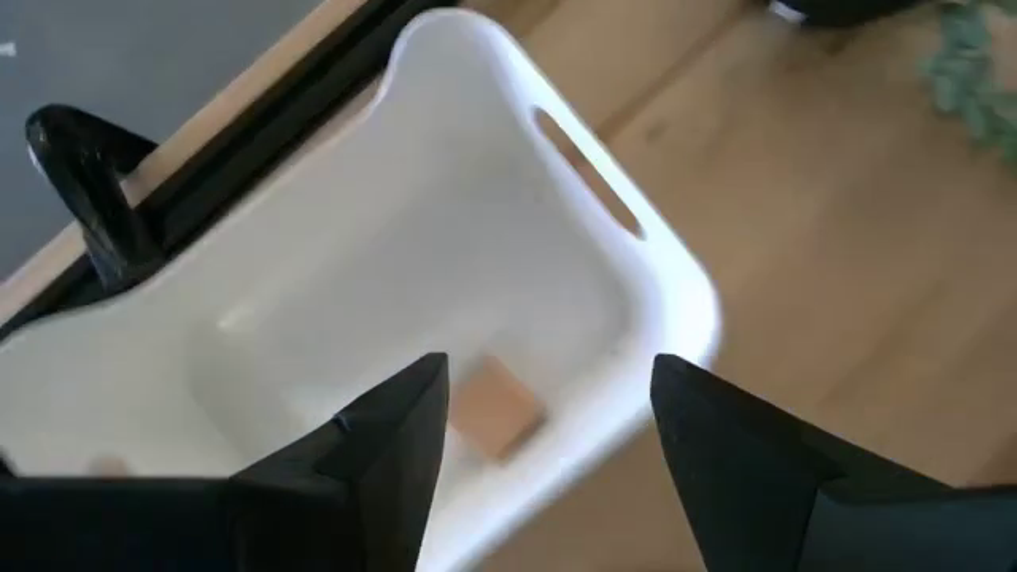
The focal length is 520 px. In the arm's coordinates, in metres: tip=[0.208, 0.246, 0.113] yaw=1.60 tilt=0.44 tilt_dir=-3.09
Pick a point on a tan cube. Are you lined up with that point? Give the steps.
Tan cube: at (496, 410)
Where the gripper would land: (539, 357)
Offset right in the image ≈ -0.018 m
Offset up in the image ≈ -0.019 m
Image right, in the arm's axes = (cos(yaw), sin(yaw)) = (cos(1.60), sin(1.60)) = (-0.029, 1.000)
Image up, in the arm's axes = (-sin(yaw), cos(yaw)) = (-1.000, -0.029)
Move = offset right * image right + offset up * image up = -0.018 * (-0.029, 1.000) + (-0.019) * (-1.000, -0.029) = (0.020, -0.017) m
Target = tip + move = (0.208, 0.246) + (0.020, -0.017) = (0.228, 0.229) m
Distance to move = sqrt(0.020^2 + (-0.017)^2) = 0.026 m
Lined up (within 0.02 m)? 0.026 >= 0.02, so no
